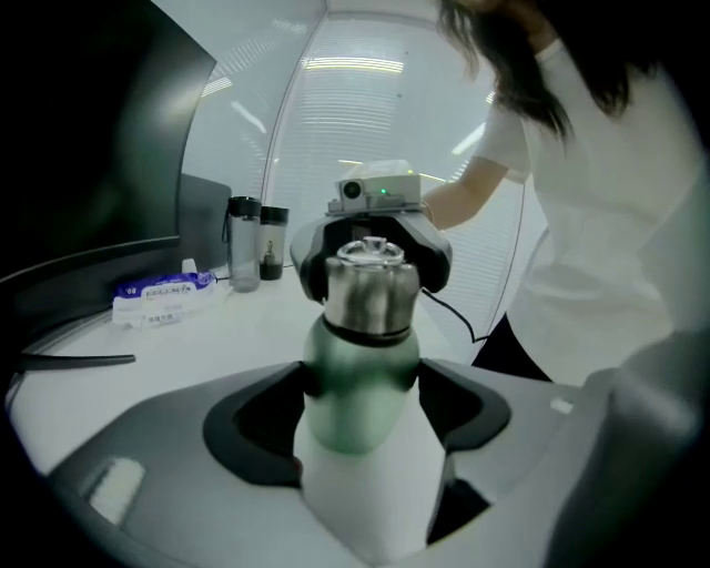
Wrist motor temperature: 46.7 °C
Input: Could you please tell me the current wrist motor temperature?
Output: It is 46.7 °C.
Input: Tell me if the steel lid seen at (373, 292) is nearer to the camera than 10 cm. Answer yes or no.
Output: Yes
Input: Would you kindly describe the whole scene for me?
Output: A wide-angle view shows a gripper around a green container with a silver top, with another device that has a small camera just behind it. On the white table to the left are two tall drink containers, a purple and white package and a dark screen. Someone in a white top stands on the right, in front of a glass wall with blinds.
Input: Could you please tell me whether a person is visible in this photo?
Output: Yes, a person is partly visible on the right side.
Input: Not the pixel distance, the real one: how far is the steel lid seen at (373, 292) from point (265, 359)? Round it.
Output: Approximately 17 cm
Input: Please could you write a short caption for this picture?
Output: A gripper surrounds a green, silver-topped bottle while someone in white stands nearby.
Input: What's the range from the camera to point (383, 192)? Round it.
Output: Approximately 16 cm
